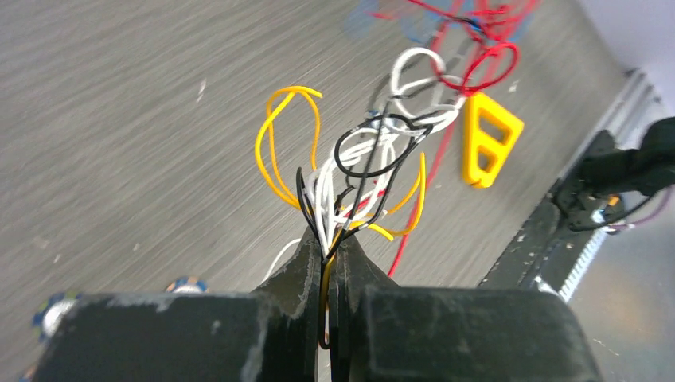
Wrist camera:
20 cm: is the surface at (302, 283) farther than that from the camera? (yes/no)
no
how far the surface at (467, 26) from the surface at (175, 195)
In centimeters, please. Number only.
46.1
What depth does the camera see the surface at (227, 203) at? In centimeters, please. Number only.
33.2
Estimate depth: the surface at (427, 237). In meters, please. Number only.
0.415
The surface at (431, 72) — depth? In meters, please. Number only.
0.463
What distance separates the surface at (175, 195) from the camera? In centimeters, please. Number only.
31.5
